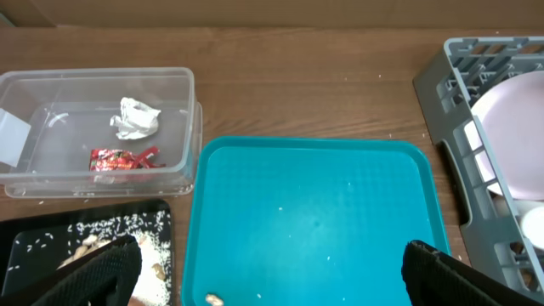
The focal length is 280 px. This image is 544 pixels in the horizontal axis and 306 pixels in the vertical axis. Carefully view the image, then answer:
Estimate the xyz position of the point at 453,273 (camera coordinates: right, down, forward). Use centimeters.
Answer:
(4.7, 3.1, 7.0)

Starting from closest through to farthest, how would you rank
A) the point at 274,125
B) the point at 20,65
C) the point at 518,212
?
1. the point at 518,212
2. the point at 274,125
3. the point at 20,65

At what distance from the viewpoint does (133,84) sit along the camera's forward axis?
0.479 m

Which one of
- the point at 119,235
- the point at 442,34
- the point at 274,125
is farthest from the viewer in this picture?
the point at 442,34

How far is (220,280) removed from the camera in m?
0.414

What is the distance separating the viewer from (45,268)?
1.368ft

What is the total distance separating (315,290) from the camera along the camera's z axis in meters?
0.413

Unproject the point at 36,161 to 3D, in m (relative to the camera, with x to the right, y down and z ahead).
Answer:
(-0.420, 0.014, 0.486)

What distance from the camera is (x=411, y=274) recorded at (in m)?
0.090

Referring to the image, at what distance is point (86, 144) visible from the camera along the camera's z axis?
1.653 feet

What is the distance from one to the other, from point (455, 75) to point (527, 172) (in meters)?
0.196

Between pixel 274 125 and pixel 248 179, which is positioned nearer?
pixel 248 179

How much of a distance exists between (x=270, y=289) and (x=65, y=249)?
0.327 m

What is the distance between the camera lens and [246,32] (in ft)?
2.089

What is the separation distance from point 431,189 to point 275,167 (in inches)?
10.69

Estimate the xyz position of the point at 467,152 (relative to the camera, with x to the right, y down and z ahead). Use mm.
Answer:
(320, -2, 450)

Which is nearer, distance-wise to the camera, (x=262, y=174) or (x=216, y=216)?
(x=216, y=216)

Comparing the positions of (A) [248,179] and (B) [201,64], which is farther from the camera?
(B) [201,64]

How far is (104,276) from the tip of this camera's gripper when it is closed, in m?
0.050

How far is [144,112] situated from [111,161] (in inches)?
3.94

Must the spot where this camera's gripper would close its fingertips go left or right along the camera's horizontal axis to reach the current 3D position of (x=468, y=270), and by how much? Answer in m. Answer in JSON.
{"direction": "right", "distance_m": 0.051}

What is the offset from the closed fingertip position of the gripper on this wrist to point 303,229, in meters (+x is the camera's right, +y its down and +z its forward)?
(0.052, 0.090, 0.354)

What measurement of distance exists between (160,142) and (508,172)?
23.64 inches

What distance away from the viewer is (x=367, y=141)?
507 mm

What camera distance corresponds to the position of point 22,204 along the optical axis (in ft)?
1.506

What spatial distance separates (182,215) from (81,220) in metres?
0.163

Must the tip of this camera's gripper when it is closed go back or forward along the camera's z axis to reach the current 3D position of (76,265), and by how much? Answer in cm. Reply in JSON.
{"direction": "back", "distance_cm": 2.6}
